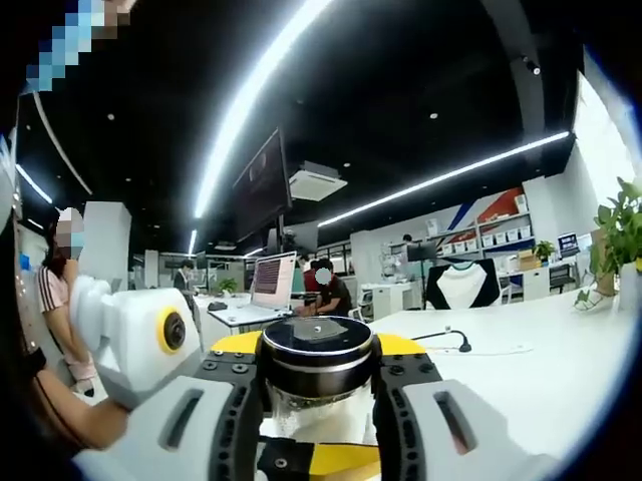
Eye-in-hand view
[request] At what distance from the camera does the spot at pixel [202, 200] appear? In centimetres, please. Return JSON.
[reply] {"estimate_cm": 388.5}
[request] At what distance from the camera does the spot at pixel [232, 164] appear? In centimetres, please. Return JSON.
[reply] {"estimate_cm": 293.5}
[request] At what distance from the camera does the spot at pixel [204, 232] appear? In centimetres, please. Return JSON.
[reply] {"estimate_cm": 519.4}
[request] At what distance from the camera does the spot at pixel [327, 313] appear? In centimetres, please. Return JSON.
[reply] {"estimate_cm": 217.7}
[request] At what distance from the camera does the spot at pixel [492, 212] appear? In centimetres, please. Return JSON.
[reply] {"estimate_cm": 375.4}
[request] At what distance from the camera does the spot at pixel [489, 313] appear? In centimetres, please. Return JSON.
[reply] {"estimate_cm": 68.8}
